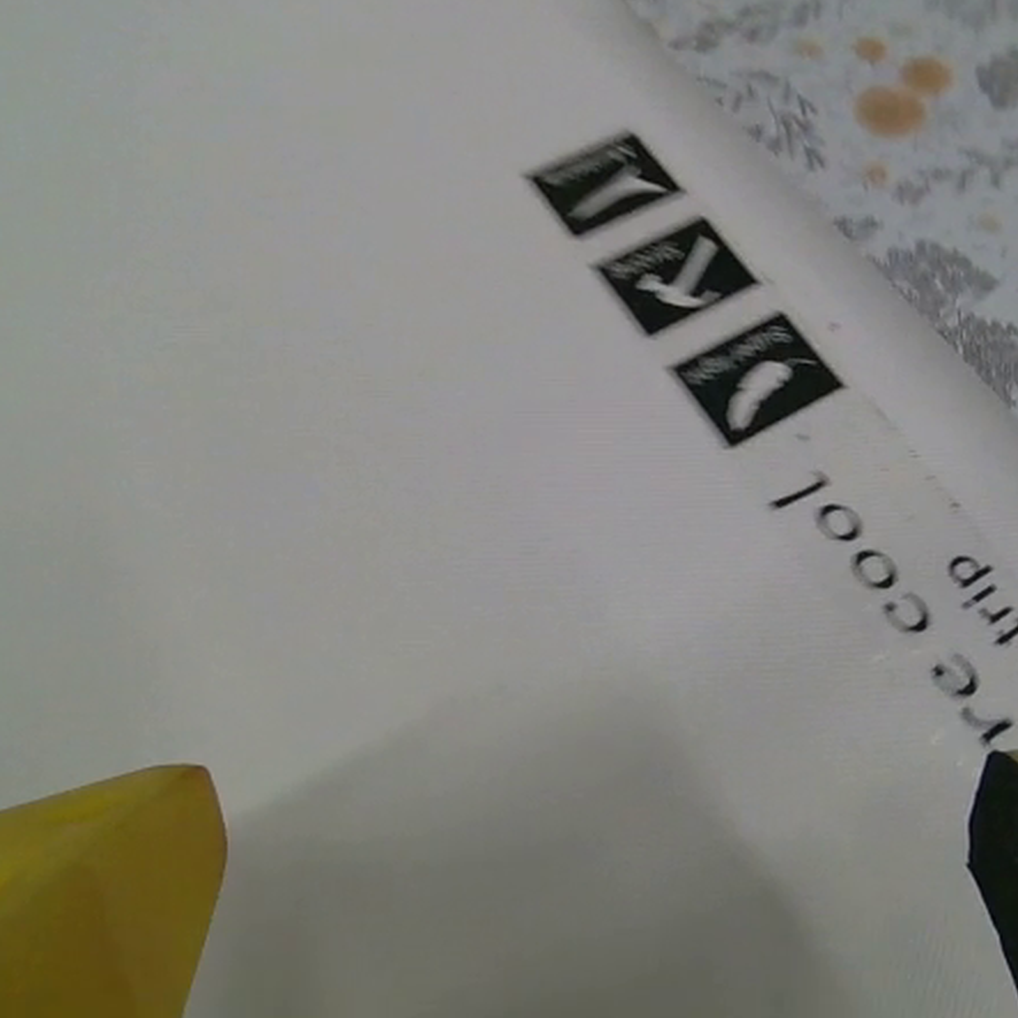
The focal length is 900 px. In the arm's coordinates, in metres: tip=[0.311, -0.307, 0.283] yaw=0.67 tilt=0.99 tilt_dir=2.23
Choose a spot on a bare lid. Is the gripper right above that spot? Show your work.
Bare lid: pixel (304, 499)
Spot straight below the gripper: (596, 861)
Error right in the picture ≈ -0.050 m
Error up in the picture ≈ 0.059 m
Picture right, in the arm's axes = (cos(yaw), sin(yaw)) = (cos(0.67), sin(0.67)) = (0.784, 0.621)
Picture up, in the arm's axes = (-sin(yaw), cos(yaw)) = (-0.621, 0.784)
Move = error right × picture right + error up × picture up = -0.050 × (0.784, 0.621) + 0.059 × (-0.621, 0.784) = (-0.076, 0.015) m
Goal = tip + move = (0.311, -0.307) + (-0.076, 0.015) = (0.235, -0.292) m
Distance to move = √((-0.076)² + 0.015²) = 0.077 m
Lined up (within 0.02 m)? 0.077 ≥ 0.02, so no
